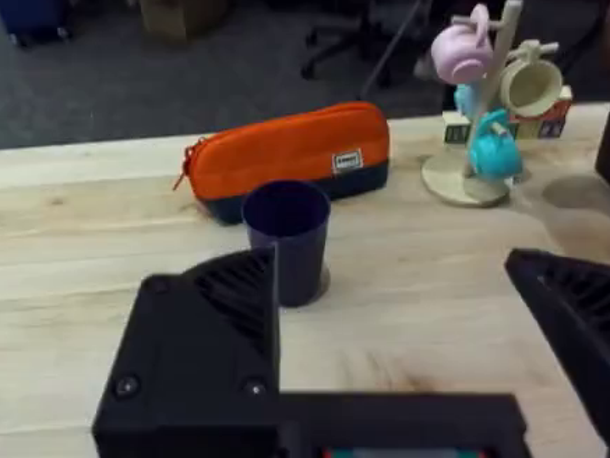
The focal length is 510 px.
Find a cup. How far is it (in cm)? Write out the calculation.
Position in the image: (288, 205)
Edge pixels: (286, 180), (286, 306)
Size in pixels = 306 - 180 = 126 px
Physical size ≈ 11.7 cm
Depth = focal length * physical size / size in pixels = 510 * 11.7 / 126 = 47.4 cm
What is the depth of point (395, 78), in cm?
275.8
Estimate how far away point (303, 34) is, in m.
3.277
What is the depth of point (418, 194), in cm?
59.5
